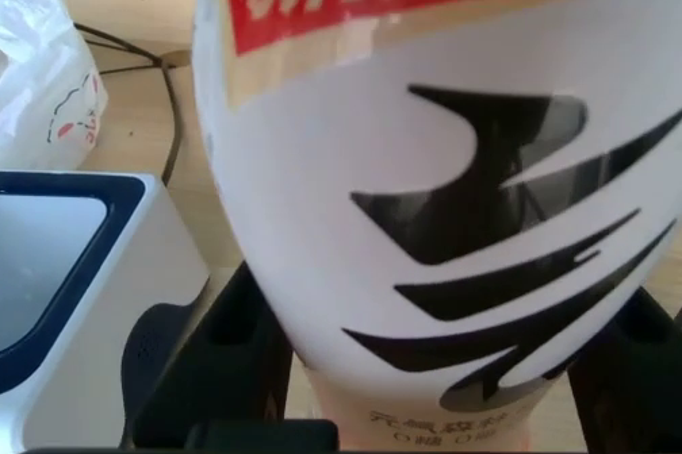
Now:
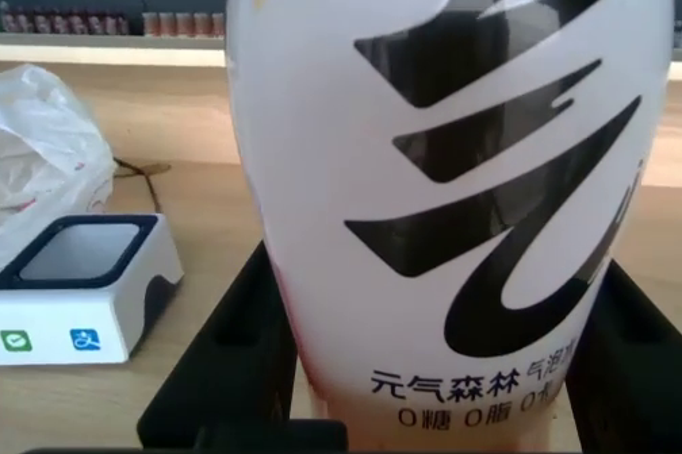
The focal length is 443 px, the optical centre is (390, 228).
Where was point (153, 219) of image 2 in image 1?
[137, 187]
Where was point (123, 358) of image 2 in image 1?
out of view
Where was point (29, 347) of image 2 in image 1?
out of view
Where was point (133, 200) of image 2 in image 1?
[146, 112]
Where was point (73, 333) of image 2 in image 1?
out of view
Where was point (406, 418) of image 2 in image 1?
moved
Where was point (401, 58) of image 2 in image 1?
moved
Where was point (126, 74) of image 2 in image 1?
out of view
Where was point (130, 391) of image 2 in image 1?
out of view
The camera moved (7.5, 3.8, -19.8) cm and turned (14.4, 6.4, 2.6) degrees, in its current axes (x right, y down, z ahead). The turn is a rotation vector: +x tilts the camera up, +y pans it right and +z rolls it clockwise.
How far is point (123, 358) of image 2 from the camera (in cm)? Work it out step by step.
In image 1: out of view, so can't triangulate
Depth: about 28.6 cm
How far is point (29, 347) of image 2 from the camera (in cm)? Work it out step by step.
In image 1: out of view, so can't triangulate
Depth: about 28.4 cm
